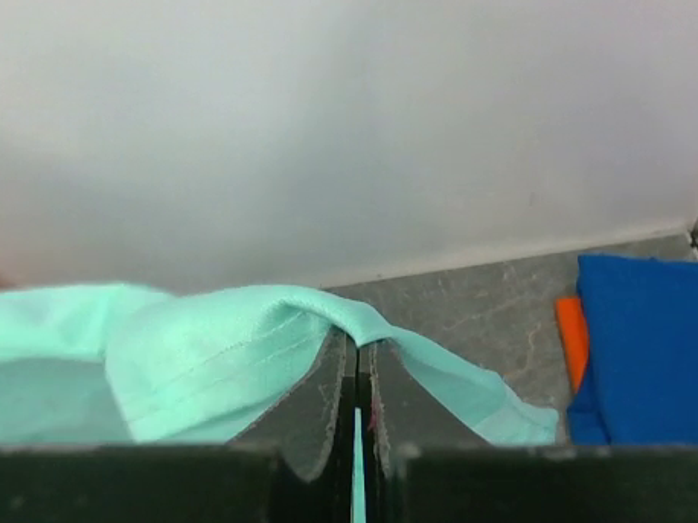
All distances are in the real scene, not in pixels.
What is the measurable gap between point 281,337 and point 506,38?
41.1 centimetres

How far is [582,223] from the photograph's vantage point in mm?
692

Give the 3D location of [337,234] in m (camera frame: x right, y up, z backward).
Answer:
(-0.013, 0.032, -0.684)

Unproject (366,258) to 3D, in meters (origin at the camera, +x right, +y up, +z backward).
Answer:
(0.022, 0.004, -0.723)

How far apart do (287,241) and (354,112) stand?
0.198 metres

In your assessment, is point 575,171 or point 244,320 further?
point 575,171

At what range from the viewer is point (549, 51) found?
1.648 feet

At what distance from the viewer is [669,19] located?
0.481 meters

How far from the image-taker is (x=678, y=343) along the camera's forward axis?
0.555 metres

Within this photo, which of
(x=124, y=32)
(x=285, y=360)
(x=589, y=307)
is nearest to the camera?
(x=285, y=360)

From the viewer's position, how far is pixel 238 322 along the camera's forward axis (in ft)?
0.577

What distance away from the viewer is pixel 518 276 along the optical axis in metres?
0.696

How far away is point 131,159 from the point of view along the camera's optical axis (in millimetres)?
578

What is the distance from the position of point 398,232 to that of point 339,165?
128 millimetres

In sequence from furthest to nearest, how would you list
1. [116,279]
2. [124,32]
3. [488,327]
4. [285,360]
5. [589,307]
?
[116,279] → [488,327] → [589,307] → [124,32] → [285,360]

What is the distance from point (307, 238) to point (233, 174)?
0.124 metres

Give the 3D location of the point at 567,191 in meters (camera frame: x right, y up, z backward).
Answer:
(0.241, 0.077, -0.647)

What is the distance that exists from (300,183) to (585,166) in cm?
30.0

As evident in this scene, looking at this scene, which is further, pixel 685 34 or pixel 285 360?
pixel 685 34

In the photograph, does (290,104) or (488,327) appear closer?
(290,104)

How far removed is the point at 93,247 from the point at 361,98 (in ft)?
1.182

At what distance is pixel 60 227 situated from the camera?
0.651m

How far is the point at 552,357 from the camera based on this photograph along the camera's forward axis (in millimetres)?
630
